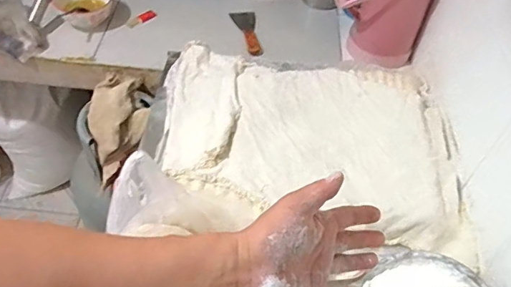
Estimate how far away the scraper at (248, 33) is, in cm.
120.6
